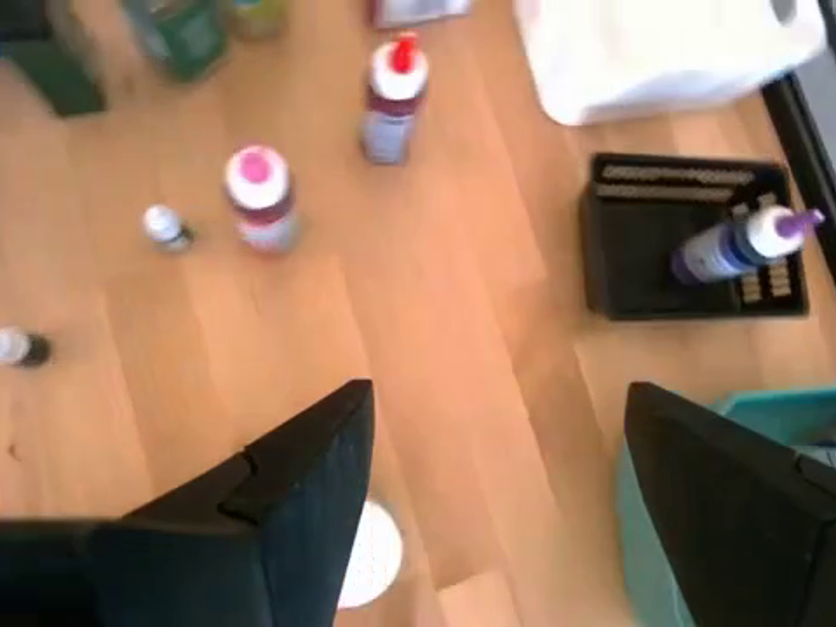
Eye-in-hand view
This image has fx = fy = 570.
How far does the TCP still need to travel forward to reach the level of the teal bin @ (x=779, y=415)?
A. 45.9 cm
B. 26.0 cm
B

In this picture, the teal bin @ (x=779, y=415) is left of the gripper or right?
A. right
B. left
A

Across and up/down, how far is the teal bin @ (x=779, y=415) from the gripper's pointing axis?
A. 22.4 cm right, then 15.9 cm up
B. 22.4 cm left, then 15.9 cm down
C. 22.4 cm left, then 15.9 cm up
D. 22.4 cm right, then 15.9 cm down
D

